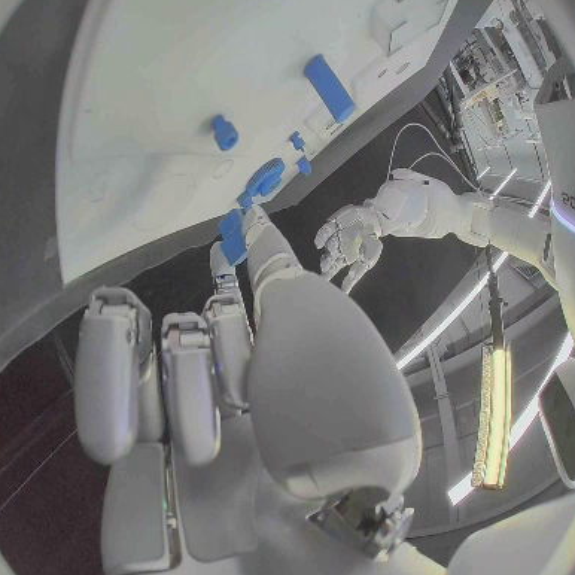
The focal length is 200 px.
How far does the camera sit from the surface at column 395, row 268?
(1) 0.3m
(2) 0.6m
(3) 2.5m
(4) 1.2m
4
Depth to the surface at column 407, row 268, please.
(1) 4.2m
(2) 1.2m
(3) 2.3m
2
Which is farther out, the surface at column 262, row 173 or the surface at column 142, row 121?
(1) the surface at column 262, row 173
(2) the surface at column 142, row 121
1
How much is the distance from the surface at column 407, row 268 to the surface at column 395, row 268, in m? A rough figure will do.
0.1m
Along the viewing direction, how far away is the surface at column 437, row 444?
(1) 2.1m
(2) 8.7m
(3) 4.2m
(4) 1.0m
1
From the camera, how far is the surface at column 429, row 352?
(1) 1.2m
(2) 2.5m
2
Taking 0.1m as the threshold, is the surface at column 334, row 125 beyond it from the camera?
(1) No
(2) Yes
2
